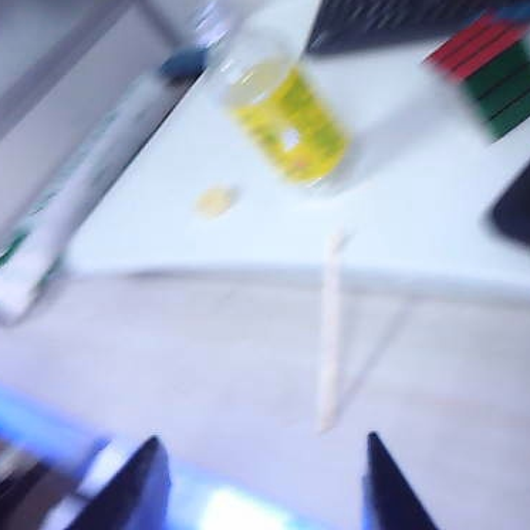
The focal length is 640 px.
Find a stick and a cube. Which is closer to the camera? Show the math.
Stick: pixel (331, 333), depth ≈ 50.1 cm
Cube: pixel (495, 77), depth ≈ 43.6 cm
Comparison: 43.6 < 50.1
Answer: cube
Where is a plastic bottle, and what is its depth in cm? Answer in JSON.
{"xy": [282, 120], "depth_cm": 47.3}
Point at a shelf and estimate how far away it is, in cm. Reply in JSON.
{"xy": [435, 205], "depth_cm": 44.9}
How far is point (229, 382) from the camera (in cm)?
52.3
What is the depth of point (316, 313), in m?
0.525
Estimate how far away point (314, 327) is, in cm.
51.4
